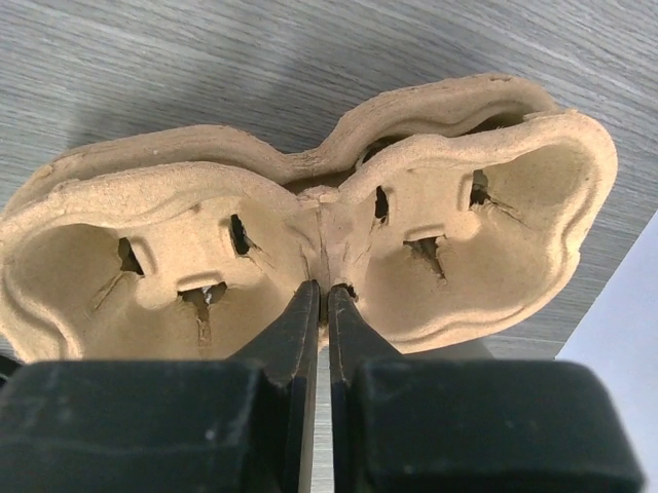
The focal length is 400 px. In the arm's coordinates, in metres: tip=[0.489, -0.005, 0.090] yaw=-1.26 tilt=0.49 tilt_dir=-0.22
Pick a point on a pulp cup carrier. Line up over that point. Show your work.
Pulp cup carrier: pixel (154, 204)
Spot straight below the gripper: (290, 223)
Offset right in the picture ~ -0.053 m
Offset up in the picture ~ 0.039 m
Picture right, in the arm's axes = (cos(yaw), sin(yaw)) = (cos(-1.26), sin(-1.26)) = (0.306, -0.952)
Picture up, in the arm's axes = (-sin(yaw), cos(yaw)) = (0.952, 0.306)
Move = offset right * picture right + offset up * picture up = -0.053 * (0.306, -0.952) + 0.039 * (0.952, 0.306) = (0.021, 0.062) m
Target = tip + move = (0.489, -0.005) + (0.021, 0.062) = (0.510, 0.057) m
Length of the move = sqrt(0.021**2 + 0.062**2) = 0.065 m
Lined up before moving (within 0.02 m)? 0.065 >= 0.02, so no
